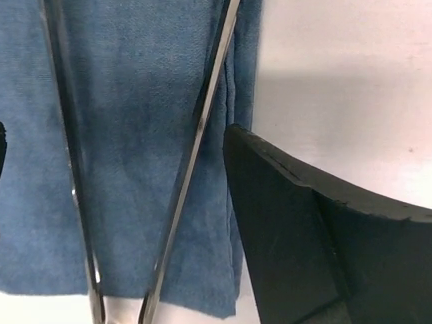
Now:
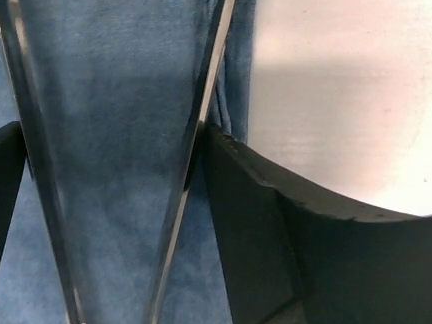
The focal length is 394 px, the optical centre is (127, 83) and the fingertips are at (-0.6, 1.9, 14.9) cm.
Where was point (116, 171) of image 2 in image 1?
[135, 131]
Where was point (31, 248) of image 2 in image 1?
[55, 202]
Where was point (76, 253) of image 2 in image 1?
[95, 207]
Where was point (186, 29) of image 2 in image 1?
[203, 3]
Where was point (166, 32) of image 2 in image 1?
[185, 7]
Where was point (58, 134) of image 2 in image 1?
[85, 97]
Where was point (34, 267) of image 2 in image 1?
[57, 219]
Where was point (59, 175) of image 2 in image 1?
[84, 135]
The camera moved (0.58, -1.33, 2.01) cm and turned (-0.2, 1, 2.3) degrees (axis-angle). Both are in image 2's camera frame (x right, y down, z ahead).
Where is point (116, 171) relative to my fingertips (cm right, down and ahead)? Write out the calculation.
Same point in image 1: (135, 131)
Lens distortion: small
With the camera's turn undone = (135, 131) rotated by (0.2, -1, -2.3) degrees = (130, 129)
Shift in y = 129 − 171 = -42 px
Pixels from centre = 129 − 83 = 46 px
Depth = (focal length × move down − pixels from centre × move ahead) / shift = (394 × (-1.33) − 46 × 2.01) / (-42) = (-524.02 − 92.46) / (-42) = -616.48 / (-42) = 14.7 cm
Right of the camera = (x − centre x) × depth / focal length = (116 − 127) × 14.7 / 394 = -0.4 cm
Down from the camera = (y − centre y) × depth / focal length = (171 − 83) × 14.7 / 394 = 3.3 cm
Offset = (right, down, depth) − fingertips = (-0.4, 3.3, 14.7) − (-0.6, 1.9, 14.9) = (0.2, 1.4, -0.2) cm
If I closed now, would that point be between the fingertips? yes
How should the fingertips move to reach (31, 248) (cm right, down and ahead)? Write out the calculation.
Same point in image 1: (55, 202)
Lens distortion: small
With the camera's turn undone = (55, 202) rotated by (0.2, -1, -2.3) degrees = (53, 204)
Shift in y = 204 − 248 = -44 px
Pixels from centre = 204 − 83 = 121 px
Depth = (focal length × move down − pixels from centre × move ahead) / shift = (394 × (-1.33) − 121 × 2.01) / (-44) = (-524.02 − 243.21) / (-44) = -767.23 / (-44) = 17.4 cm
Right of the camera = (x − centre x) × depth / focal length = (31 − 127) × 17.4 / 394 = -4.2 cm
Down from the camera = (y − centre y) × depth / focal length = (248 − 83) × 17.4 / 394 = 7.3 cm
Offset = (right, down, depth) − fingertips = (-4.2, 7.3, 17.4) − (-0.6, 1.9, 14.9) = (-3.6, 5.4, 2.5) cm
If I closed now, would that point be between the fingertips? no
